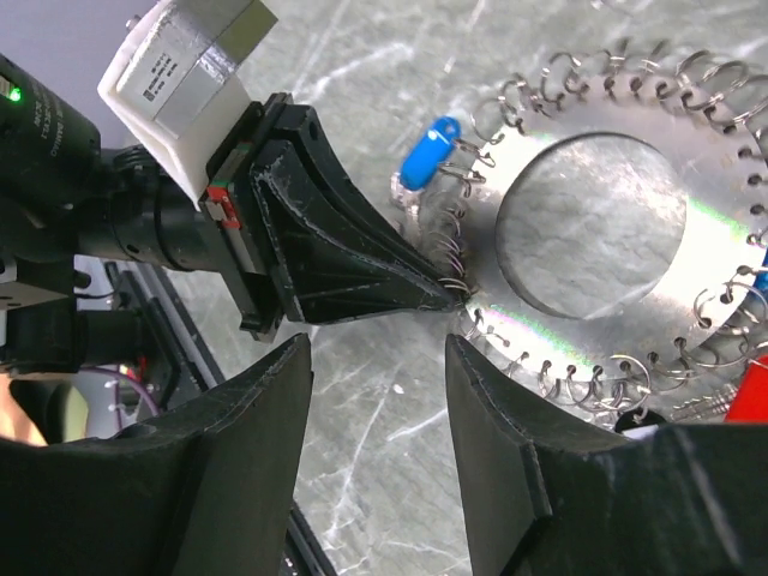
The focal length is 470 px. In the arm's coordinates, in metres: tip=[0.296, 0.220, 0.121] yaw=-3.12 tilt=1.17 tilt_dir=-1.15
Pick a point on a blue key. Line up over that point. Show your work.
Blue key: at (420, 167)
Where the gripper would land: (537, 345)
Offset right in the image: about -0.066 m
Offset up in the image: about 0.105 m
Image right, in the arm's axes = (cos(yaw), sin(yaw)) = (cos(-3.12), sin(-3.12)) = (-1.000, -0.022)
Image up, in the arm's axes = (-sin(yaw), cos(yaw)) = (0.022, -1.000)
Move = offset right * image right + offset up * image up = -0.066 * (-1.000, -0.022) + 0.105 * (0.022, -1.000) = (0.068, -0.104) m
New position = tip + move = (0.296, 0.220) + (0.068, -0.104) = (0.364, 0.116) m
Distance to move = sqrt(0.068^2 + (-0.104)^2) = 0.124 m
Lined up to begin with (within 0.02 m)? 0.124 >= 0.02, so no
